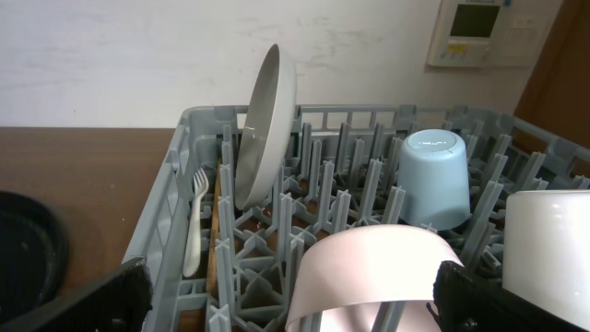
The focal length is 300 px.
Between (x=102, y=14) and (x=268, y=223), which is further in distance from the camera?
(x=102, y=14)

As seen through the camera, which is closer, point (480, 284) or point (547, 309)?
point (480, 284)

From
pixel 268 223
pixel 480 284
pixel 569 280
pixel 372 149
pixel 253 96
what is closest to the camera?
pixel 480 284

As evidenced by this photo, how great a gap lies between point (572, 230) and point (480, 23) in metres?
0.530

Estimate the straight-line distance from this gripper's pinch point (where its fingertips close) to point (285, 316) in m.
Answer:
0.176

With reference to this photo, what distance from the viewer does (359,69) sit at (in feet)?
1.941

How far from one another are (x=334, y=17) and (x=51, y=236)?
0.530 m

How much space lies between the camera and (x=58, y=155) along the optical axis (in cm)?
48.5

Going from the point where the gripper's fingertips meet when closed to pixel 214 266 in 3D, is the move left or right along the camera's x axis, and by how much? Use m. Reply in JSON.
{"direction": "left", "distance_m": 0.073}

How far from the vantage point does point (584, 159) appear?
36.1cm

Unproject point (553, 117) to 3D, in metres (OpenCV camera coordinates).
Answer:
(0.512, -0.093, 0.580)

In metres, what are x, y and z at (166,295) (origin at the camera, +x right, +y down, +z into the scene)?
(-0.097, 0.100, 0.228)

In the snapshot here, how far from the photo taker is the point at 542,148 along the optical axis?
0.418 m

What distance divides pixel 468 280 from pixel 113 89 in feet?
2.101

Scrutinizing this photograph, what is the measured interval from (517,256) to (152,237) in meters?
0.264

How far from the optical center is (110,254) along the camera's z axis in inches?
12.37

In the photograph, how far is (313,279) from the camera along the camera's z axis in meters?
0.161

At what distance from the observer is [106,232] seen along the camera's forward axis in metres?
0.341

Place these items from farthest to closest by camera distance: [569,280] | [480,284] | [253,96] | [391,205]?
[253,96] → [391,205] → [569,280] → [480,284]

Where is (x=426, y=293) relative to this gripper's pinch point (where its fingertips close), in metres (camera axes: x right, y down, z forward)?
(0.060, 0.023, 0.038)

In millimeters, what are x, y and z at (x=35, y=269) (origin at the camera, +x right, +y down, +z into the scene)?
(-250, 102, 288)

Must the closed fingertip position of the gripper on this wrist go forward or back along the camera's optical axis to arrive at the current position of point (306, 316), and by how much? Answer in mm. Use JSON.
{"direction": "forward", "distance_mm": 58}

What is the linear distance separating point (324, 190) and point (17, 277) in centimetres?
30.9

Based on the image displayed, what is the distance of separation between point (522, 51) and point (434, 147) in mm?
520

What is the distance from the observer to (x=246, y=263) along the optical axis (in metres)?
0.290

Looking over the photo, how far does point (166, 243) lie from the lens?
23.7 cm

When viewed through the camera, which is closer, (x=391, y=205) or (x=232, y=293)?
(x=232, y=293)
